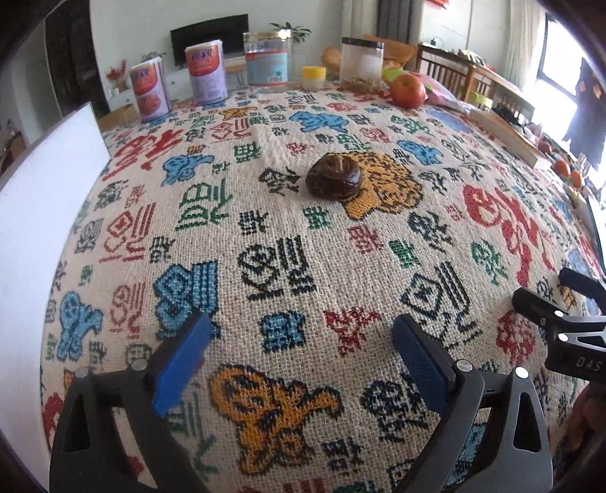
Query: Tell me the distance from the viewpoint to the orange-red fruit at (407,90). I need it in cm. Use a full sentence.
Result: The depth of the orange-red fruit at (407,90) is 29.4 cm.
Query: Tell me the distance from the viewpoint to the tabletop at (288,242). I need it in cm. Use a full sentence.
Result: The depth of the tabletop at (288,242) is 14.4 cm.
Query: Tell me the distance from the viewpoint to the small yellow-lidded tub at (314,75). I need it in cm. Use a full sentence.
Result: The depth of the small yellow-lidded tub at (314,75) is 33.9 cm.
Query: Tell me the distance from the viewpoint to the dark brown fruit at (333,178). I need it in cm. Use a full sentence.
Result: The depth of the dark brown fruit at (333,178) is 15.3 cm.
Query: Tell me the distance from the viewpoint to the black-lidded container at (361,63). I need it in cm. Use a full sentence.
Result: The depth of the black-lidded container at (361,63) is 32.5 cm.
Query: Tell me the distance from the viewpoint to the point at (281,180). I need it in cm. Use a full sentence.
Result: The depth of the point at (281,180) is 18.3 cm.
